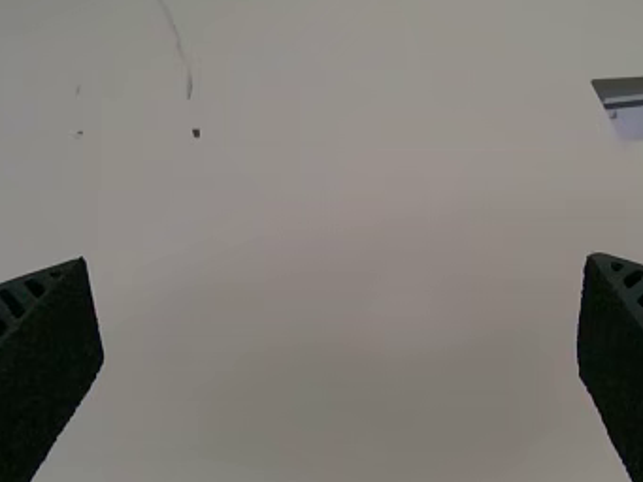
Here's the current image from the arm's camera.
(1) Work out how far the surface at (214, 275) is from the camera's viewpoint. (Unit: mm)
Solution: about 341 mm
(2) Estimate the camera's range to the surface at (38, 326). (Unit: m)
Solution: about 0.111 m
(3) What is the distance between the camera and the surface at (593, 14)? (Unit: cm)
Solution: about 47.1 cm
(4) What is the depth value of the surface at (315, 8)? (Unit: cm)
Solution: about 46.0 cm
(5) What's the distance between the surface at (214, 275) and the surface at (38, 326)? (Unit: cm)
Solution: about 23.0 cm
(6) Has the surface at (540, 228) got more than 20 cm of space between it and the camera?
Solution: yes
